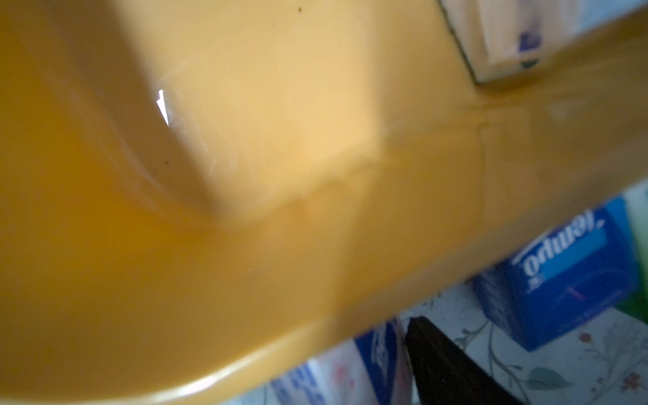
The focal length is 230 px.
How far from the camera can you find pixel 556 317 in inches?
3.53

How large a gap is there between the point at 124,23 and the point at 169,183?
5.4 centimetres

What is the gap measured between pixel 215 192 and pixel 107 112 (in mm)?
45

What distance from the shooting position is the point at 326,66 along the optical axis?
0.089 meters

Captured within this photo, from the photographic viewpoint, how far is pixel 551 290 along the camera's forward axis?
8.7 cm

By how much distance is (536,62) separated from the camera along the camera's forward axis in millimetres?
76

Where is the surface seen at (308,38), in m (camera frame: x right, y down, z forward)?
(-0.002, -0.057, 0.087)

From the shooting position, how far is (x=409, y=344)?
3.08 inches

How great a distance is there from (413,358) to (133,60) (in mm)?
140

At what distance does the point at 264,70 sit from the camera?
3.44 inches

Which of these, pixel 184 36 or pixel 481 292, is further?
pixel 481 292

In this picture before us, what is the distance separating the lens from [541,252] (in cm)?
8.3

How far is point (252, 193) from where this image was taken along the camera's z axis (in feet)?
0.311

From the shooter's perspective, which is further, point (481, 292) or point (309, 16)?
point (481, 292)

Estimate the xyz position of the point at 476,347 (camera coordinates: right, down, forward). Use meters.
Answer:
(0.088, 0.076, 0.124)

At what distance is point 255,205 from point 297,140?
3.0cm

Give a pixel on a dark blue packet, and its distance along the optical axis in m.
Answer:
(561, 273), 0.086 m

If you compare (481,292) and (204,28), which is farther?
(481,292)
